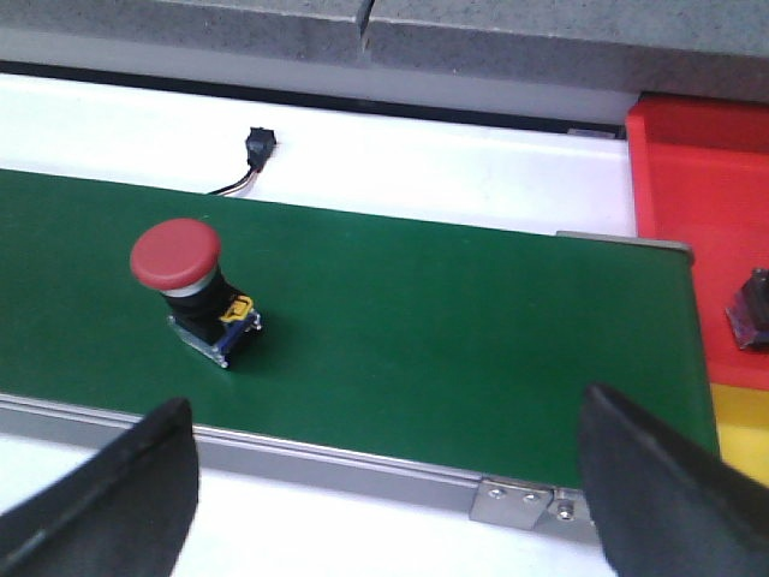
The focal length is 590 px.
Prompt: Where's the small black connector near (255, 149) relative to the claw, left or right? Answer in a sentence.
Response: The small black connector near (255, 149) is positioned to the gripper's left.

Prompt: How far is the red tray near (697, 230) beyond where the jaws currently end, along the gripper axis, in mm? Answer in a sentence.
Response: Ignoring sideways offset, the red tray near (697, 230) is ahead of the fingertips along the tool axis by 328 mm.

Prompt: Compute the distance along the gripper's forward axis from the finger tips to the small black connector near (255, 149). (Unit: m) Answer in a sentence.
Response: Moving straight along its axis, the tool tip reaches the level of the small black connector near (255, 149) after 0.394 m.

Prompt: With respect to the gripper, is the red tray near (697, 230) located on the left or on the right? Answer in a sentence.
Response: Compared with the jaws, the red tray near (697, 230) is off to the right.

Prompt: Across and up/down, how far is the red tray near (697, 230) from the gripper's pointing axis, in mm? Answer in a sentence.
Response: It's 228 mm right and 53 mm down in the gripper's frame.

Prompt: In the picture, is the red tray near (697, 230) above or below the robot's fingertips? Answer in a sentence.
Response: In the picture, the red tray near (697, 230) is above the robot's fingertips.

